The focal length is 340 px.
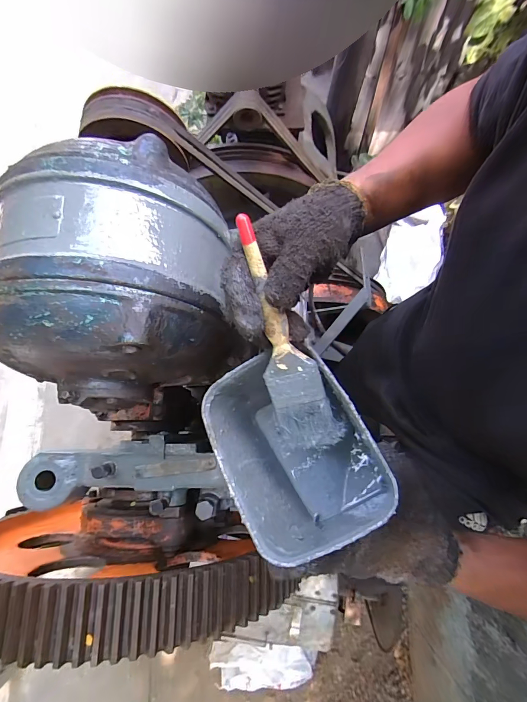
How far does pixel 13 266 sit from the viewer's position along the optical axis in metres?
0.295

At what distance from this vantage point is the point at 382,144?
215.1 cm

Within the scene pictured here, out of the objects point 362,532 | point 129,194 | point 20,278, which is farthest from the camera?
point 129,194

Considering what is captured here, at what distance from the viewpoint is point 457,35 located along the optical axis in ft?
5.344

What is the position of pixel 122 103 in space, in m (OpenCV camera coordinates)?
(-0.176, -0.309, 0.423)

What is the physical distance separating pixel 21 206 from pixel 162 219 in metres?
0.128

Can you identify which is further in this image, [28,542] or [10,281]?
[28,542]

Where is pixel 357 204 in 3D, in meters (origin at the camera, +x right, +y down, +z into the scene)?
(0.081, -0.126, 0.292)

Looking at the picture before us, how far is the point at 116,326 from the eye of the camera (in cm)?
30.2

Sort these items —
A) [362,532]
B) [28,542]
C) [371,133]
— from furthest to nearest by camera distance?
1. [371,133]
2. [28,542]
3. [362,532]

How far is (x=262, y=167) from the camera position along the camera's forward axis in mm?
1100

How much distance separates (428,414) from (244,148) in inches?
37.43

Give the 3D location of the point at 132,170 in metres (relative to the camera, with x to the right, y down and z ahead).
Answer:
(-0.129, -0.177, 0.333)

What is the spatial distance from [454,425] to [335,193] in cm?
40.9

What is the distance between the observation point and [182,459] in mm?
667

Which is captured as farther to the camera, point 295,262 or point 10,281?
point 10,281

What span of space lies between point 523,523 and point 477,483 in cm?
6.6

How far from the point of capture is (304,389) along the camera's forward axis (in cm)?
28.1

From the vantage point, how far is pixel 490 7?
1065 mm

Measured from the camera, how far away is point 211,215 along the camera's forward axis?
1.301 ft

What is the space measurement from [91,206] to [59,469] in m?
0.624

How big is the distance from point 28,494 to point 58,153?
0.667m

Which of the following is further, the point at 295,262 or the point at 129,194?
the point at 129,194
